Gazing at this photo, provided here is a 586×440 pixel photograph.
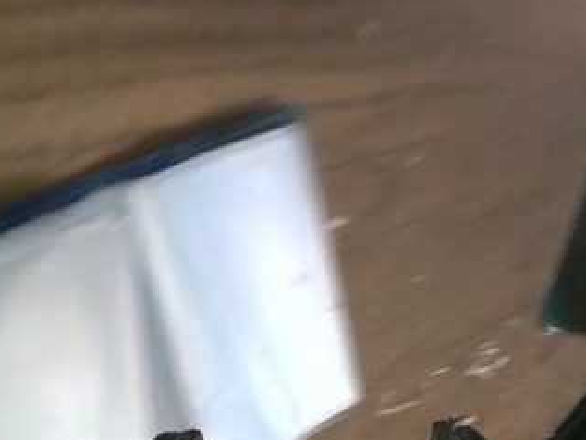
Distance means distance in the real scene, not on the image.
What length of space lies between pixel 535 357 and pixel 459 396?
0.084 m

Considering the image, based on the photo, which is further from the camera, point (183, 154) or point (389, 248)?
point (389, 248)

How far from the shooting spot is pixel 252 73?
0.233m

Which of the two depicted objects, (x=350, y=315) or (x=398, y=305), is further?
(x=398, y=305)

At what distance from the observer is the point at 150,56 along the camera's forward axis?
7.99 inches

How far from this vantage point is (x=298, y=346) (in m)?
0.226

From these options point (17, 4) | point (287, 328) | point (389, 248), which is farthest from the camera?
point (389, 248)

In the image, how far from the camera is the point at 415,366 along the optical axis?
29.9 cm

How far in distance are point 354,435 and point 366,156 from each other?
0.105 meters

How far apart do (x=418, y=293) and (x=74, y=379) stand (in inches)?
6.69

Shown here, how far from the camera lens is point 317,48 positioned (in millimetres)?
258

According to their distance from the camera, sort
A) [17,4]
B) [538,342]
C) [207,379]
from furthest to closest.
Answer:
[538,342] > [207,379] > [17,4]

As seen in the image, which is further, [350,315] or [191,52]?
[350,315]

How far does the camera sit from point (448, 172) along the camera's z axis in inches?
12.78

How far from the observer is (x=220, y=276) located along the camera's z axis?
8.09 inches

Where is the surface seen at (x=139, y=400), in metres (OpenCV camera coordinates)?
(-0.038, 0.045, 0.183)

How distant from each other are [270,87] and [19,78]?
0.088 m

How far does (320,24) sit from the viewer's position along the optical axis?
26.0 centimetres

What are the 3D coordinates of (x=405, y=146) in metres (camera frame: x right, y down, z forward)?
(0.047, -0.030, 0.300)

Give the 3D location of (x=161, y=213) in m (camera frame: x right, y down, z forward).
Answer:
(-0.034, -0.002, 0.191)

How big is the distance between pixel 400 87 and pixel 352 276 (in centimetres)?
8.4

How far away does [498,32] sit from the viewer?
1.211 feet

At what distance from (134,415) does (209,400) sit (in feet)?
0.089
